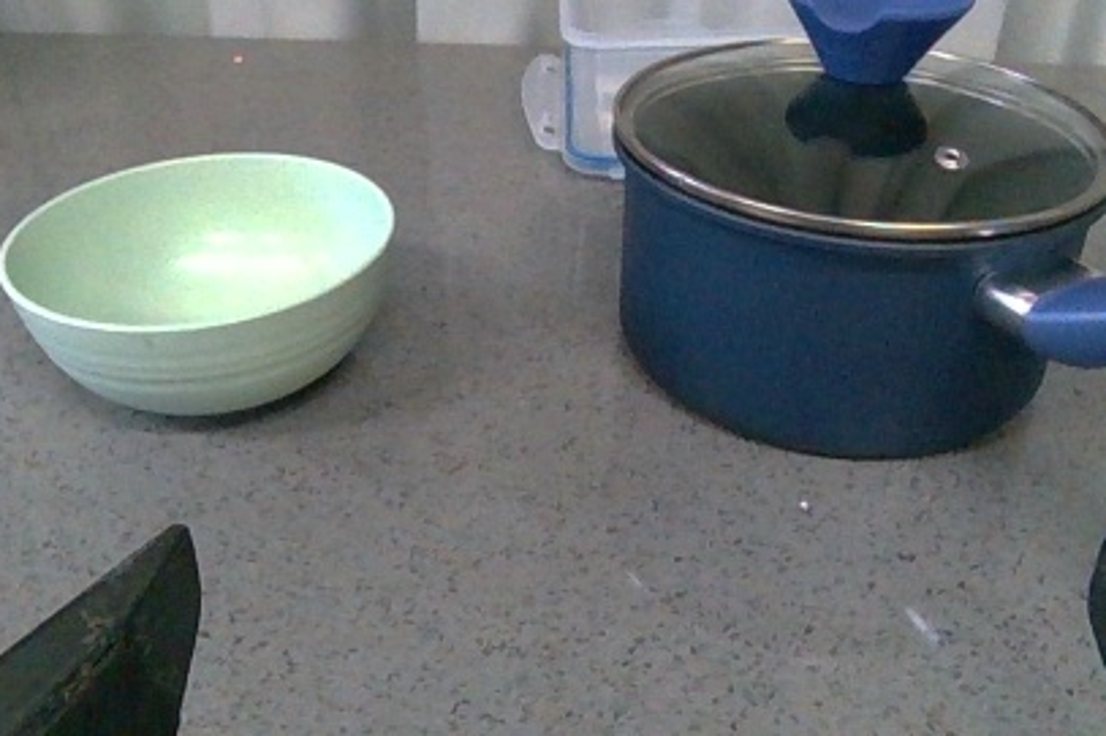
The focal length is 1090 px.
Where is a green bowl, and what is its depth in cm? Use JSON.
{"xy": [202, 275], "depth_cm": 42.7}
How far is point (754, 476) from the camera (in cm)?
34.5
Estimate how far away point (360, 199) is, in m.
0.410
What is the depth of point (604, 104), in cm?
53.4
